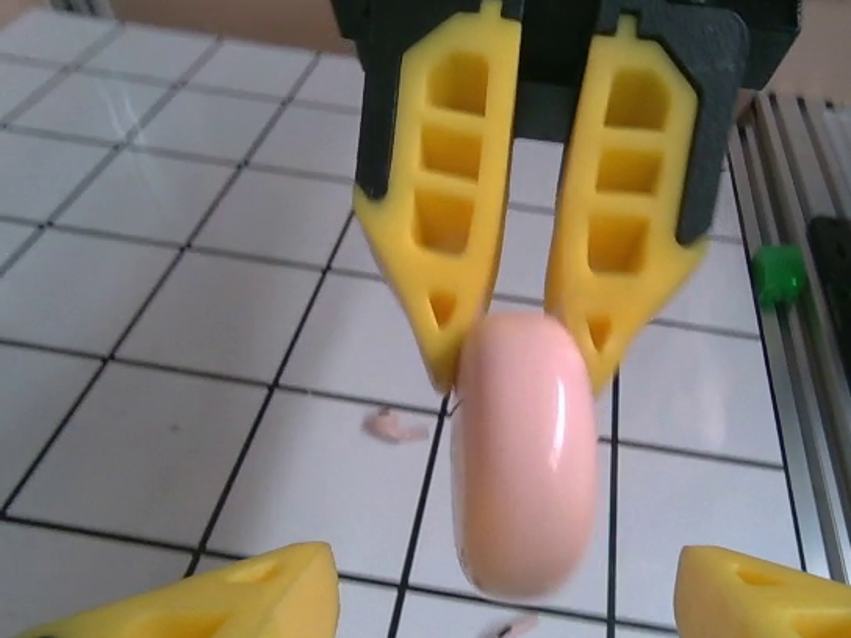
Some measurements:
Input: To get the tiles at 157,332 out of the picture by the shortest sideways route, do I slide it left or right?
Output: left
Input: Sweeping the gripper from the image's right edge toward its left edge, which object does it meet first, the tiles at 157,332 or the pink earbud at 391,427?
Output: the pink earbud
